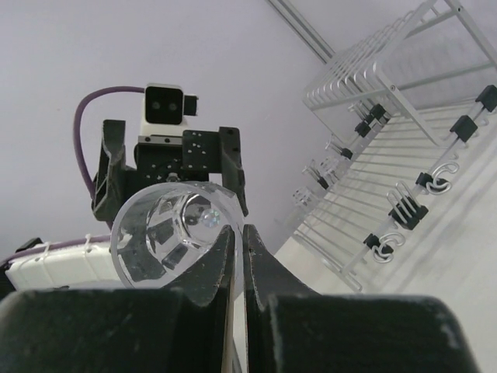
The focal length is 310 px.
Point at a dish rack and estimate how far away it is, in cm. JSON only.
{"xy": [342, 231], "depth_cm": 61.2}
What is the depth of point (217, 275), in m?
0.085
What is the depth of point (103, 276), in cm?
40.9
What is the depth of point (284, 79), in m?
0.818
